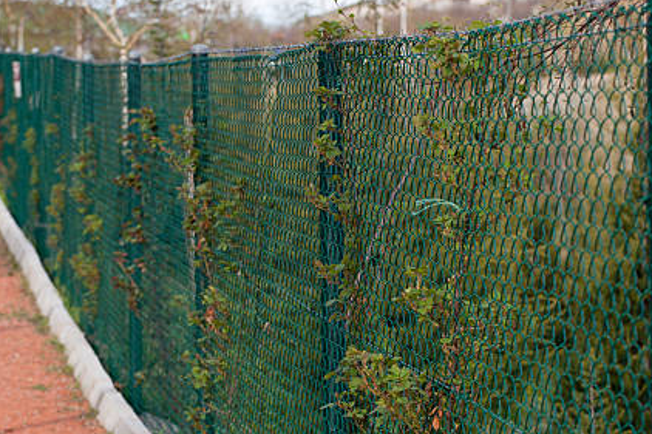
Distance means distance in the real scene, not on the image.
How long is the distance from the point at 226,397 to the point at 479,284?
2698 mm

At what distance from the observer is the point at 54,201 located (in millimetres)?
11118

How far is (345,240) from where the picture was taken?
3806 mm

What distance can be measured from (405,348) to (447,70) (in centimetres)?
89

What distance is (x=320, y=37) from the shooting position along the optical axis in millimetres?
3878

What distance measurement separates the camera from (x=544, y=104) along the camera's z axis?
2.56 metres

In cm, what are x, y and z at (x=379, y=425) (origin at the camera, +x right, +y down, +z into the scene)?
(17, 65, 352)

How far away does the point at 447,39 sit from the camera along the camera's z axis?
9.66 ft

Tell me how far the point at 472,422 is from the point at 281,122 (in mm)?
1789

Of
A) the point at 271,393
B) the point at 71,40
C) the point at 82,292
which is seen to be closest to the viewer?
the point at 271,393

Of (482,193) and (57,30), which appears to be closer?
(482,193)

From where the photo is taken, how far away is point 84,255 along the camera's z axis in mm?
9328

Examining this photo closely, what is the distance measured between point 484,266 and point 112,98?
553 cm

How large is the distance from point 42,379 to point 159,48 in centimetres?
575

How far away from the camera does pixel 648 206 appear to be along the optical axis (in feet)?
6.99

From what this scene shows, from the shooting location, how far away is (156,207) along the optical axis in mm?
6881

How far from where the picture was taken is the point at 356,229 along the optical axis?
3.75 metres

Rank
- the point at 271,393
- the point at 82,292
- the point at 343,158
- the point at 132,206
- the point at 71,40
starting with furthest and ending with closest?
the point at 71,40 > the point at 82,292 > the point at 132,206 > the point at 271,393 > the point at 343,158

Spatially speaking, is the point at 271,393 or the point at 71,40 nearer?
the point at 271,393

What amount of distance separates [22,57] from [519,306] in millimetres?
12069

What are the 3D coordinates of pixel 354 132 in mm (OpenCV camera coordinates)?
(94, -280, 3735)

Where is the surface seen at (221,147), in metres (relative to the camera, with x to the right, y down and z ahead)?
(-0.49, -0.33, 5.32)

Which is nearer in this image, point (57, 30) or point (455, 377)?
point (455, 377)
